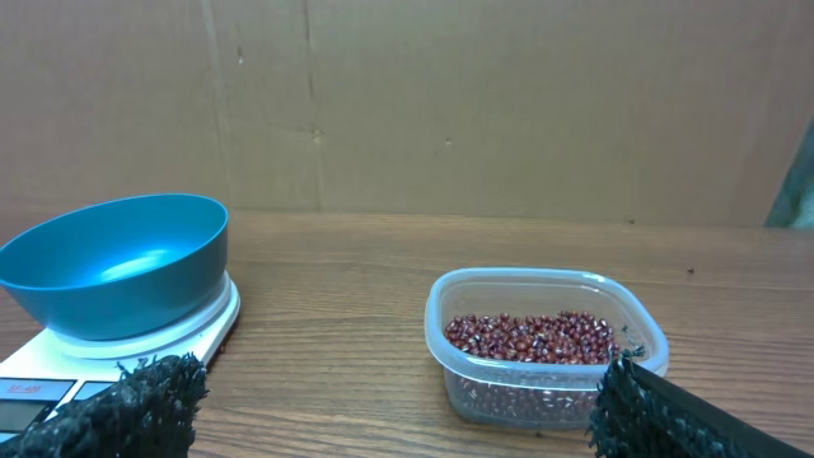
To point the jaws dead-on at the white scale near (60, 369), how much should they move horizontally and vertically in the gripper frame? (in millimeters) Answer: Left by 264 mm; down by 158 mm
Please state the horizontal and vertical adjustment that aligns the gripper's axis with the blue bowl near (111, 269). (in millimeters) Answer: Left by 286 mm; down by 131 mm
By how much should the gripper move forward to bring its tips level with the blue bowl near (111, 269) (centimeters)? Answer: 27.1 cm
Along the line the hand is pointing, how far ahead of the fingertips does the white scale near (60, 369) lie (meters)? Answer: 0.166 m
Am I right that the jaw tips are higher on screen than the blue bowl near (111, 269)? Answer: No
